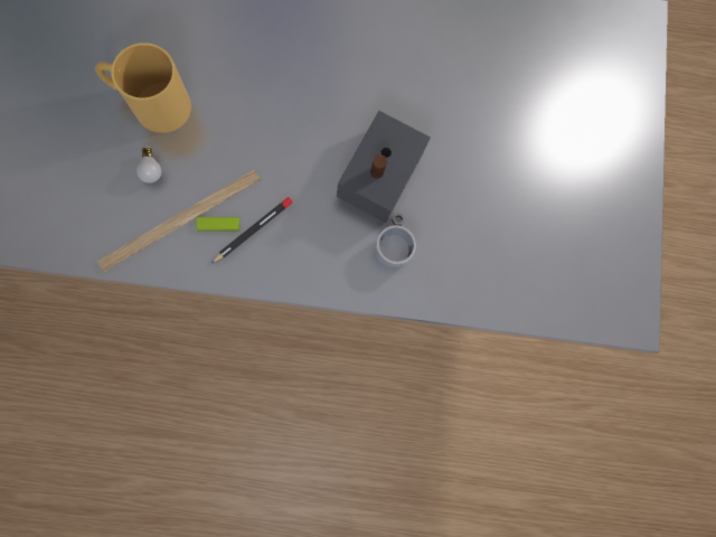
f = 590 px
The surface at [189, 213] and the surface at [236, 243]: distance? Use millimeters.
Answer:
78
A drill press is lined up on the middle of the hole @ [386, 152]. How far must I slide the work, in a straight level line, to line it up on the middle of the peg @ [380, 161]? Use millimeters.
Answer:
30
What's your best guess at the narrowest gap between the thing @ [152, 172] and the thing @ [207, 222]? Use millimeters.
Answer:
73
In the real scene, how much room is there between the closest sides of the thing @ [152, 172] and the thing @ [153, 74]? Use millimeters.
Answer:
30
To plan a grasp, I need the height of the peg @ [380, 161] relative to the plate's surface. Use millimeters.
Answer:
39
